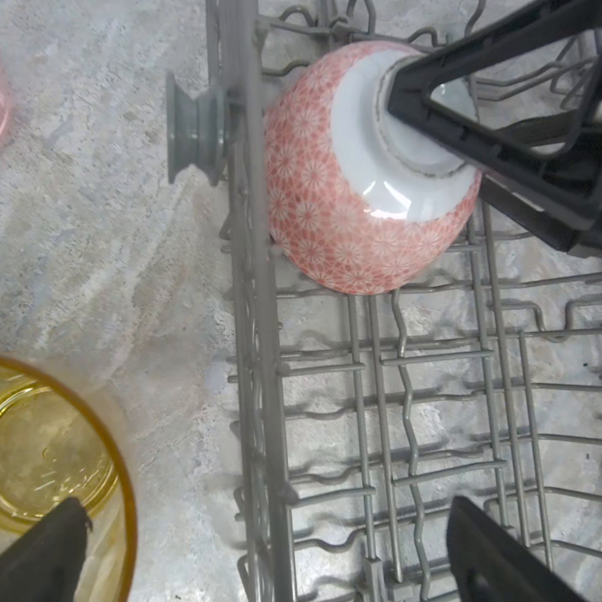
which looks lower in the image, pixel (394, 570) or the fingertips In the image, pixel (394, 570) appears lower than the fingertips.
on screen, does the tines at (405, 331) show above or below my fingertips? The tines at (405, 331) appears above the fingertips in the shot.
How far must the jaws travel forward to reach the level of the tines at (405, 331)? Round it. 5in from the fingertips.
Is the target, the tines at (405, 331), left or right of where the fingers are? Should be right.
